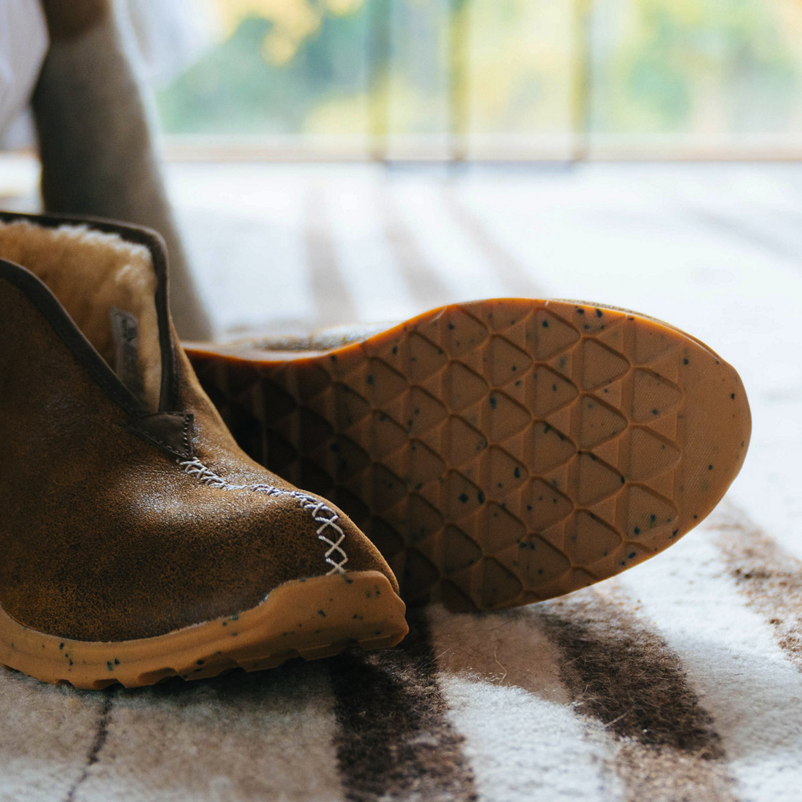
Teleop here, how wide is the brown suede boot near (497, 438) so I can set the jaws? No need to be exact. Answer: About 0.11 metres
